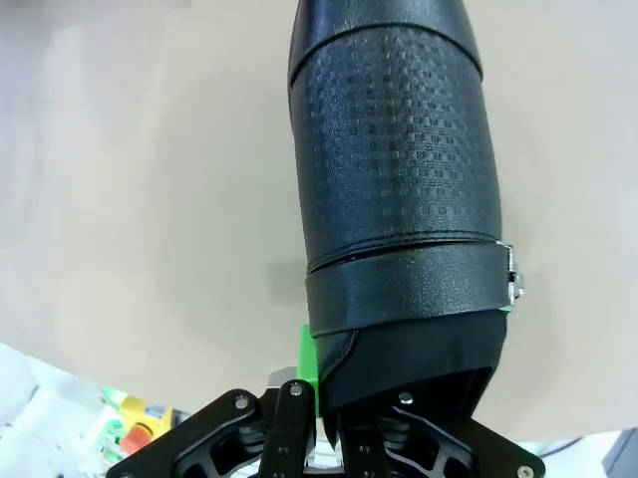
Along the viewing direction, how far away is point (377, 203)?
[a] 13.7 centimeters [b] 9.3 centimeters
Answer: b
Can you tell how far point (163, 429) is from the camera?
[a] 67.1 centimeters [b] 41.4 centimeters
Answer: b
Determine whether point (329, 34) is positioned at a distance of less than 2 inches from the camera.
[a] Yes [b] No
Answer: b
